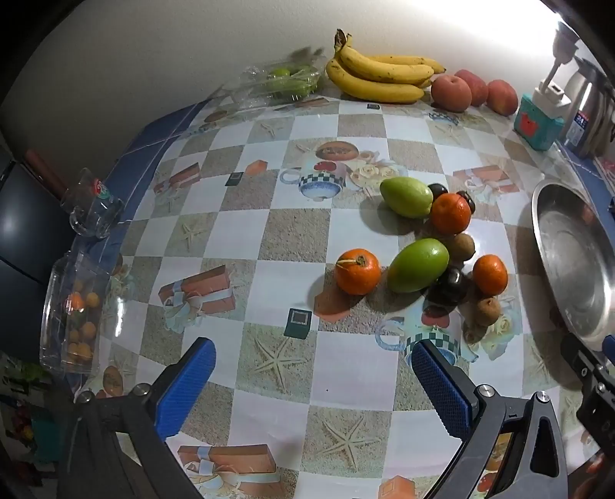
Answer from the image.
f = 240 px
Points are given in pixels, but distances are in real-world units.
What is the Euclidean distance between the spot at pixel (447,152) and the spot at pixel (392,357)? 26.0 cm
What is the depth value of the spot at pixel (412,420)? 14.6 cm
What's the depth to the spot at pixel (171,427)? 5.8 cm
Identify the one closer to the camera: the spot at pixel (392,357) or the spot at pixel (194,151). the spot at pixel (392,357)
